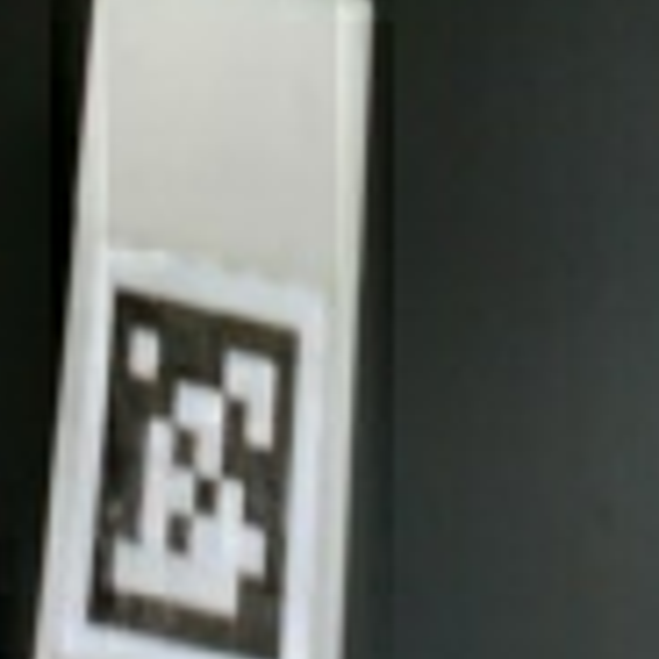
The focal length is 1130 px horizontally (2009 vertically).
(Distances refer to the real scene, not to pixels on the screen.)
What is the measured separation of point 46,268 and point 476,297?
0.058m

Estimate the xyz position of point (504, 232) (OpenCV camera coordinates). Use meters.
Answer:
(0.024, -0.008, 0.157)

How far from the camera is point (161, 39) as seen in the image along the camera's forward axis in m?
0.120

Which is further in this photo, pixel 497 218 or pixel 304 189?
pixel 497 218

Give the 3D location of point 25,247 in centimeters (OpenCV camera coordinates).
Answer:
(-4.0, -0.6, 14.7)

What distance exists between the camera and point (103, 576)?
110mm

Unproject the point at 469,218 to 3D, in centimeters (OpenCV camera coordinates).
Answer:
(1.9, -0.9, 15.7)

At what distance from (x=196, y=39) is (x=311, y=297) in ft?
0.066

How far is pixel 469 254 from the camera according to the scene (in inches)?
6.14

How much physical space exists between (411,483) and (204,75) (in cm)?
4.7

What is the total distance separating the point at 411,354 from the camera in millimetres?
153

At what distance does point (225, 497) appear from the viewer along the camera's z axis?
0.113 metres

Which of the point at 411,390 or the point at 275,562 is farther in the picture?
the point at 411,390

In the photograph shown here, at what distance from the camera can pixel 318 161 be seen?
0.393ft

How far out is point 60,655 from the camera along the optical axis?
0.108 meters

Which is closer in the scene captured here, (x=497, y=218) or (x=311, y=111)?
(x=311, y=111)

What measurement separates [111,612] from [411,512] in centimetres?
5.2

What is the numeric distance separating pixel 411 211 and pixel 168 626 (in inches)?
2.31

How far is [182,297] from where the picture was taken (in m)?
0.115

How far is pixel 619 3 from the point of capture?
0.165m

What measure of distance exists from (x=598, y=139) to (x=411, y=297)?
0.030 meters
